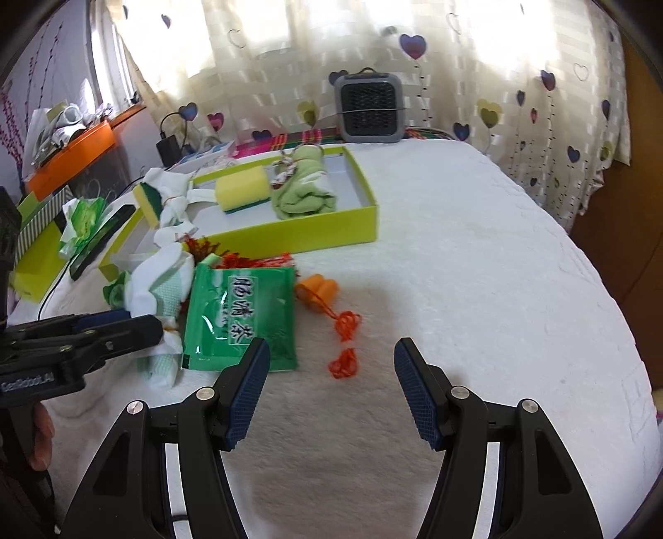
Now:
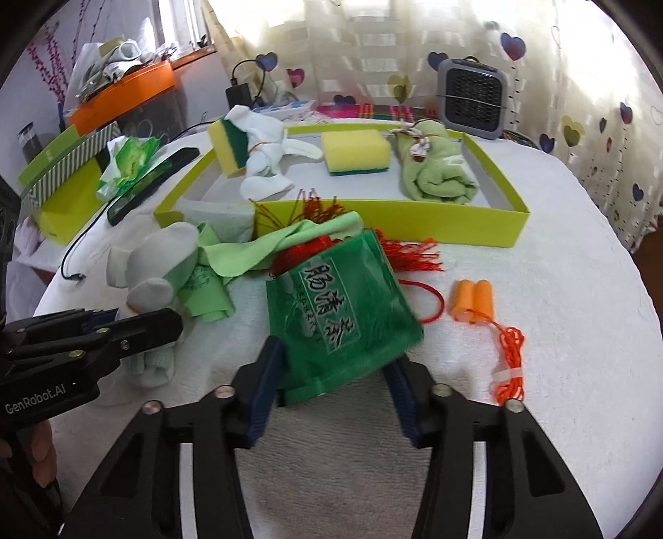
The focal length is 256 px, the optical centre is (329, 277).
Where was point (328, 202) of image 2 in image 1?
[201, 240]
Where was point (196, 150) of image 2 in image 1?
[133, 207]
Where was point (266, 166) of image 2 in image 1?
[172, 218]
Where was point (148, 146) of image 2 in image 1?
[96, 206]
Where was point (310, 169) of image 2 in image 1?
[213, 211]
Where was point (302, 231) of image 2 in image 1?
[182, 266]
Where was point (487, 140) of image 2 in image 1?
[388, 144]
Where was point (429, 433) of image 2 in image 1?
on the gripper
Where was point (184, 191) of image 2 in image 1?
[120, 246]
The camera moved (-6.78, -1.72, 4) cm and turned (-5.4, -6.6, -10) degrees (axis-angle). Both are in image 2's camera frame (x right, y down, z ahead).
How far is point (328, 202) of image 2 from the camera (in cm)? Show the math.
Match in image 1: (201, 240)
Lens distortion: too large to triangulate
Depth by eye ≈ 14.0 cm
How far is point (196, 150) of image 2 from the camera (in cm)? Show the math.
Match in image 1: (133, 207)
Lens distortion: too large to triangulate
Depth by eye ≈ 28.4 cm
